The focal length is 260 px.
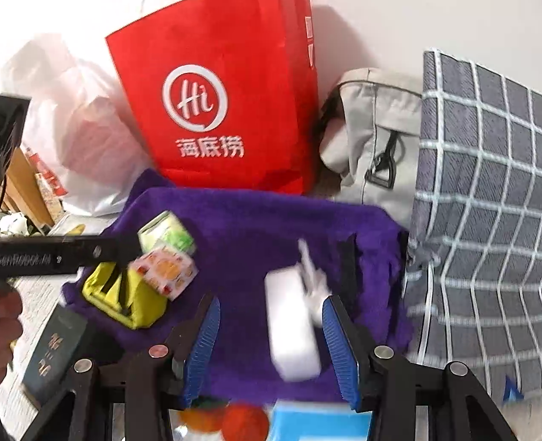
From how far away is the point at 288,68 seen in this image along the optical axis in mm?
220

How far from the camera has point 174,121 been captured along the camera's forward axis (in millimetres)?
295

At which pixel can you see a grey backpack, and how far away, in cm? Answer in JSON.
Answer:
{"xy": [372, 136], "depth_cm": 25.7}

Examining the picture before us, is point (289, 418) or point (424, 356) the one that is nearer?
point (289, 418)

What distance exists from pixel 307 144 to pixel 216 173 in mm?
123

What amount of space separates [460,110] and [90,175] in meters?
0.449

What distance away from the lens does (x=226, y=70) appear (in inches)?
9.18

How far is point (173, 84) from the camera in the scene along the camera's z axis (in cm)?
25.6

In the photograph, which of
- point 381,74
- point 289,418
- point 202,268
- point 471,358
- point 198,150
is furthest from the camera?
point 198,150

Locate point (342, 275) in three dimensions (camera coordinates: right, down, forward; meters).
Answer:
(0.070, 0.054, 0.249)

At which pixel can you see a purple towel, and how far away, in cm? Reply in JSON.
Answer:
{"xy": [253, 234], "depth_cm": 31.1}

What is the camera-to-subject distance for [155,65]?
9.54 inches

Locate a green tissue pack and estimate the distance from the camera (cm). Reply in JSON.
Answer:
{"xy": [167, 236], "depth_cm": 29.8}

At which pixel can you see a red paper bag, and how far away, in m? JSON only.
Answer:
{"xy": [222, 111], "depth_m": 0.268}

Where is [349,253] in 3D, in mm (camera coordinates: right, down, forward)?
(78, 33, 252)

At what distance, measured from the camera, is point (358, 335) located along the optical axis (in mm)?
81

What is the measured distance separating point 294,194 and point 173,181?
7.46 inches

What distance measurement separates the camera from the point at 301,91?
0.258 m

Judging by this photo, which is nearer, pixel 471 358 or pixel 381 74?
pixel 471 358

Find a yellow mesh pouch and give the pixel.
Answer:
(121, 298)

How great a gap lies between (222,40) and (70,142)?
0.249 metres

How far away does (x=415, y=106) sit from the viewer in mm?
209

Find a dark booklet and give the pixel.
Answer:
(53, 353)
